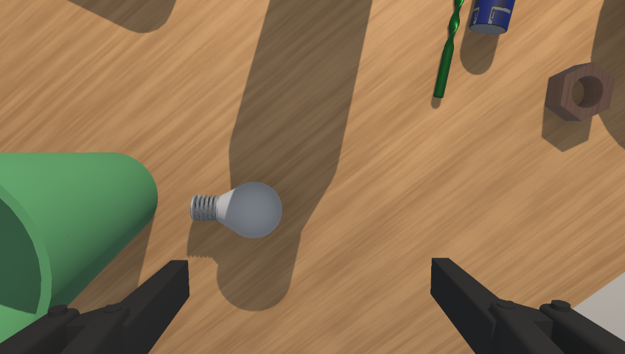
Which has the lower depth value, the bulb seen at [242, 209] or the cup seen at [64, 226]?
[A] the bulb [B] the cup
[B] the cup
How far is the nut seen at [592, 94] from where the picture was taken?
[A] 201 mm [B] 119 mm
[A] 201 mm
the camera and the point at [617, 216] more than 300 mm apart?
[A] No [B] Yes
[A] No
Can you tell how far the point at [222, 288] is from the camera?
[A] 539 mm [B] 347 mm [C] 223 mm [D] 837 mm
[C] 223 mm
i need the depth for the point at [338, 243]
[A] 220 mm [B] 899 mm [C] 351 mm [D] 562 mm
[A] 220 mm
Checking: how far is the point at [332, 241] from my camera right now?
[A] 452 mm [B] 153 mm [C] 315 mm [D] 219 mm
[D] 219 mm
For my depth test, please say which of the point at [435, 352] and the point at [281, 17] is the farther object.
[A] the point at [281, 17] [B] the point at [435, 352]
[B] the point at [435, 352]
